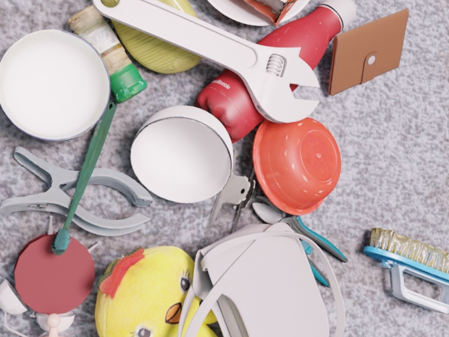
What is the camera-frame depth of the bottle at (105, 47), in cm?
69.4
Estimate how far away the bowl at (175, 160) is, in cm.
69.2
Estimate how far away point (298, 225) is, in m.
0.753
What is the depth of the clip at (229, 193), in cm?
73.0
